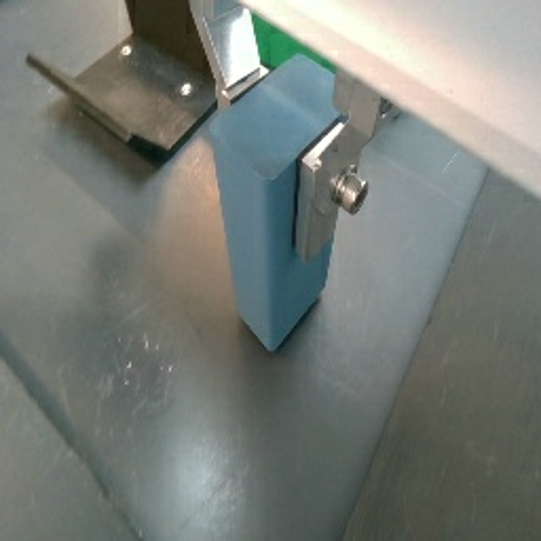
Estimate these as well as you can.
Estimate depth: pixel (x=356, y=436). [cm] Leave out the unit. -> 17.7
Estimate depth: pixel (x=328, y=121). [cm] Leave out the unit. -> 12.6
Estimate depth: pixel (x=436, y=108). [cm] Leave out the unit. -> 6.5
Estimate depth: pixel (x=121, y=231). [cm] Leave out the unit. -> 23.3
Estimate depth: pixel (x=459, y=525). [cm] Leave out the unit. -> 12.3
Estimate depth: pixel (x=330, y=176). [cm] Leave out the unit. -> 12.1
